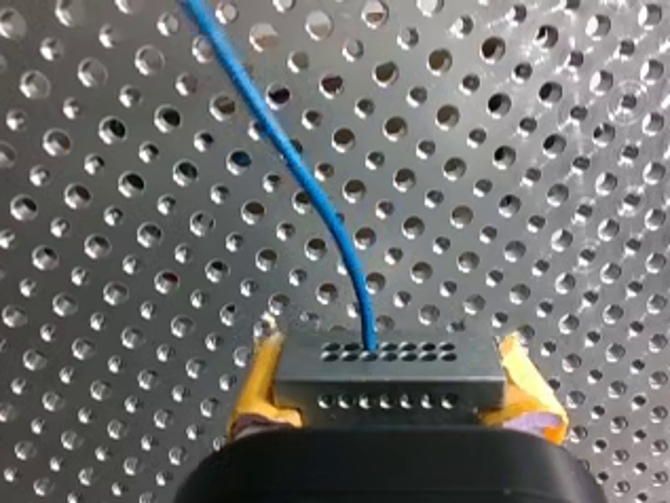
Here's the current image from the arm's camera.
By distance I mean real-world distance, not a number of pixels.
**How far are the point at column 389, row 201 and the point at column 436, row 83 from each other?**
about 1.9 inches

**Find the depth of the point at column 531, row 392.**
about 4.7 inches

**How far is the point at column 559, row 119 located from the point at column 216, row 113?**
about 5.1 inches

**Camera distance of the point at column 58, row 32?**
about 8.8 inches

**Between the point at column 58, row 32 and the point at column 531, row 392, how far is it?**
about 7.7 inches

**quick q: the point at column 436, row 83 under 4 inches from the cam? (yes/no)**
no

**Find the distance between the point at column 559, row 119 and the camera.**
about 9.6 inches

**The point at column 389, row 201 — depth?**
about 9.9 inches

